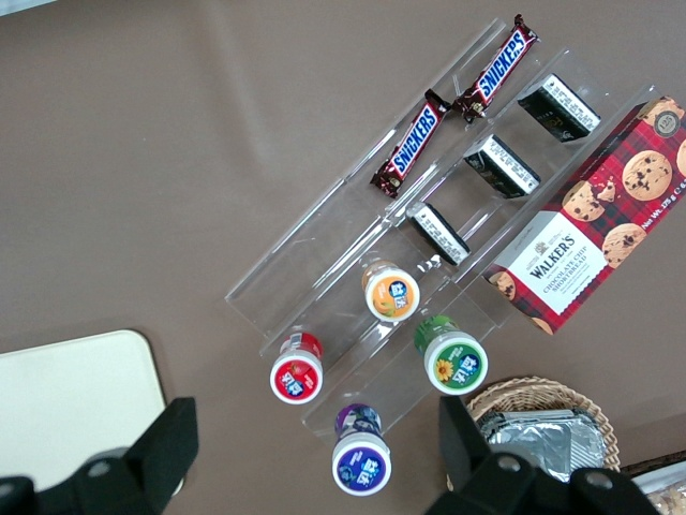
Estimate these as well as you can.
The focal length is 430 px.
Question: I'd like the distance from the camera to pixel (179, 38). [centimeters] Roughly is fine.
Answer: 55 cm

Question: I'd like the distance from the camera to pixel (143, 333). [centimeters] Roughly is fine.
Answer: 59 cm

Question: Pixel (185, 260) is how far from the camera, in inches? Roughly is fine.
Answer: 23 in

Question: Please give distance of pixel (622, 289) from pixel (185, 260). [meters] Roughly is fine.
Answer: 0.61 m

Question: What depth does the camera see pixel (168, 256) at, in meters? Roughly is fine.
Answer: 0.58 m

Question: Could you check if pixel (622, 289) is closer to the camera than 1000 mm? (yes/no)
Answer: yes

